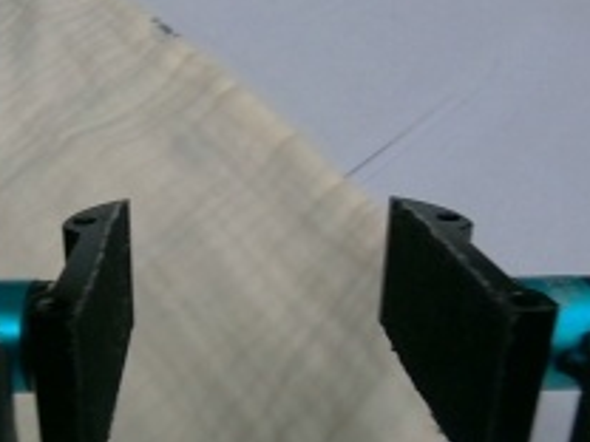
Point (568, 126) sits 209 mm from the camera.
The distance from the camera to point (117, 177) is 198 mm.
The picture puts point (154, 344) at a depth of 167 mm.
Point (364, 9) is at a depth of 241 mm.
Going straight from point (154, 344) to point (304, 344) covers 41 mm.
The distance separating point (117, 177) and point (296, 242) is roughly 63 mm.
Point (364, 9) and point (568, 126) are 84 mm apart.
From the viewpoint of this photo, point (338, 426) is 157 mm away.
